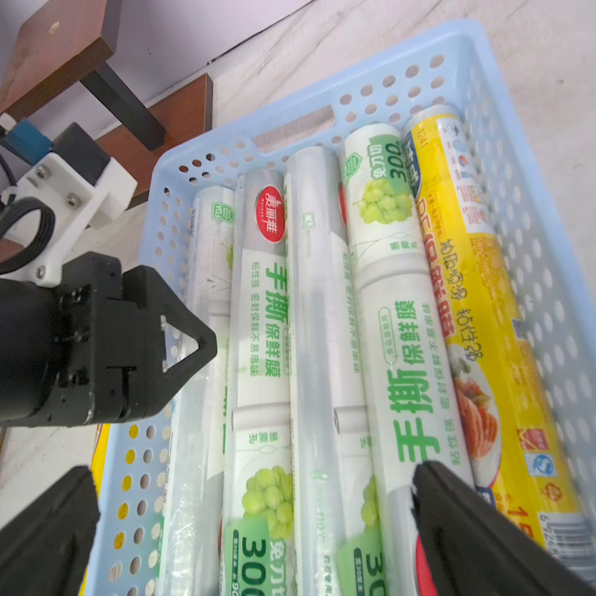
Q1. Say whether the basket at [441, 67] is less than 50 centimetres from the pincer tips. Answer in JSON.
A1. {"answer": true}

